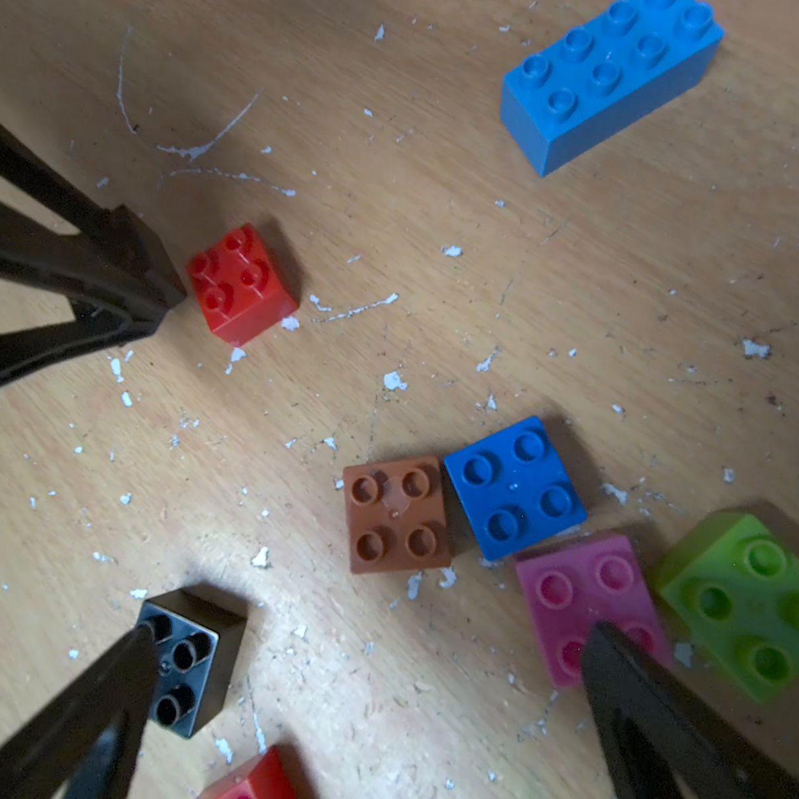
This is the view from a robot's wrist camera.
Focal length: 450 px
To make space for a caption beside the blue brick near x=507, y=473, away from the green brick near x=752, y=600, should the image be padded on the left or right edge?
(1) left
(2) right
1
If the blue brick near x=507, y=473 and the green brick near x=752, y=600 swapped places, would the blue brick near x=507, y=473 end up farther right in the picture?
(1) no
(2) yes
2
